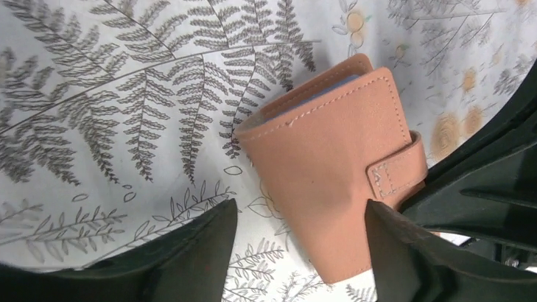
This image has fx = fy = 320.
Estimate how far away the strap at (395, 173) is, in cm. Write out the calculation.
True size ≈ 3.5 cm
Endpoints: (372, 193), (424, 149)
Apparent size = √((424 − 372)² + (193 − 149)²) = 68 px
Distance from the camera = focal length × true size / apparent size = 320 × 3.5 / 68 = 16.5 cm
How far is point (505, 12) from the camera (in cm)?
27.5
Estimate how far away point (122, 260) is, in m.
0.076
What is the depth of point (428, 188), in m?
0.166
